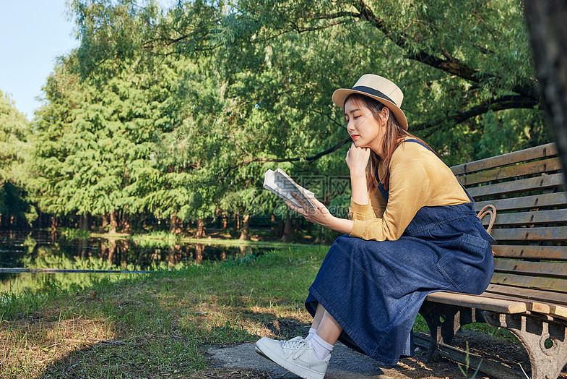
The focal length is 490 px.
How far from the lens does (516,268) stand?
10.1ft

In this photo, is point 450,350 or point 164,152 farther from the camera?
point 164,152

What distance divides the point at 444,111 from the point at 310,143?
3961mm

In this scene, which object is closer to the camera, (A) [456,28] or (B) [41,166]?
(A) [456,28]

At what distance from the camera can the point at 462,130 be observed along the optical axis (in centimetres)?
1041

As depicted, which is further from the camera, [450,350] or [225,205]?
[225,205]

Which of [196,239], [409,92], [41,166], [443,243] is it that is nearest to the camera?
[443,243]

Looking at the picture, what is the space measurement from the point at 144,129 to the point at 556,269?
25898mm

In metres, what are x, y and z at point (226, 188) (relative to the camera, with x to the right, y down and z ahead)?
(-1.45, -0.03, 12.52)

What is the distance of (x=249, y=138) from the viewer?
38.2ft

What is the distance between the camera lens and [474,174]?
3738mm

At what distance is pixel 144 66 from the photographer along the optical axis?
1031cm

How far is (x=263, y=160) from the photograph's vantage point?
36.3ft

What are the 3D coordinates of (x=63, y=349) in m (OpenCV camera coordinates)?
(-1.33, 0.97, 2.97)

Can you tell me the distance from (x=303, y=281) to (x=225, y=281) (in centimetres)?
113

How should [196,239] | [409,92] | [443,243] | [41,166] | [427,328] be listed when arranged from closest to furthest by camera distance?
1. [443,243]
2. [427,328]
3. [409,92]
4. [196,239]
5. [41,166]

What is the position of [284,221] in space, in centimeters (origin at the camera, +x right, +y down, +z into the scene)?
(4, 187, 2851)

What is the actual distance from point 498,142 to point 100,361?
915 cm

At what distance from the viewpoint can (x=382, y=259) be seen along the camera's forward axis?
2453 millimetres

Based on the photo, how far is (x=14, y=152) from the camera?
1158 inches

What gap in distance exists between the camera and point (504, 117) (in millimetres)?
10945

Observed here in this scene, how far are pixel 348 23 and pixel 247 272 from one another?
4.27 m

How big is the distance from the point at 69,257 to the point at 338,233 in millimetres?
8667
